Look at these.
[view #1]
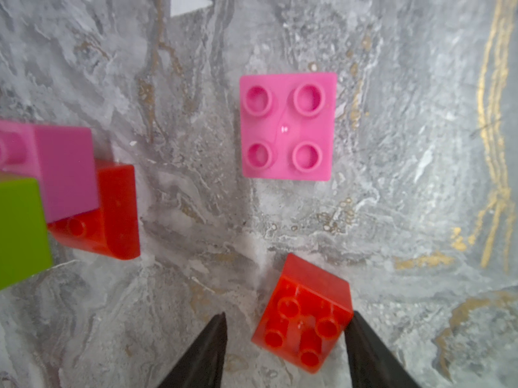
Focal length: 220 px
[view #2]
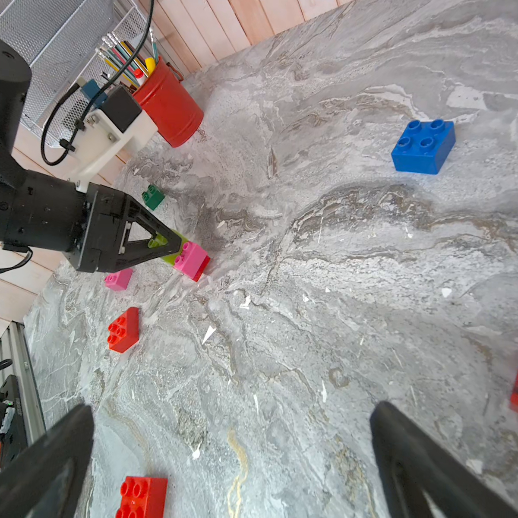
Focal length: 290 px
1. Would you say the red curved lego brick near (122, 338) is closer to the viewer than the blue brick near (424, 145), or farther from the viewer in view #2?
farther
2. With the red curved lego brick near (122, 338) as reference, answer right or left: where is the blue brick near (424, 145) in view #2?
right
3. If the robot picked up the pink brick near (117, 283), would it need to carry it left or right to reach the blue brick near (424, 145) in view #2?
right
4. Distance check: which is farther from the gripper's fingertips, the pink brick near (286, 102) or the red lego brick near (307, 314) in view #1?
pink brick
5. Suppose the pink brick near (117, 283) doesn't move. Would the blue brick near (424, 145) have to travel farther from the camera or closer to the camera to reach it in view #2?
farther
